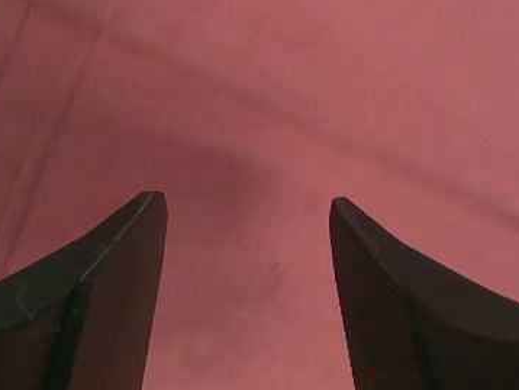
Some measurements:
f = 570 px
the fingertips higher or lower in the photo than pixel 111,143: Lower.
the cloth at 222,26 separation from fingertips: 6 centimetres.
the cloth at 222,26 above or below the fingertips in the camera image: Above.
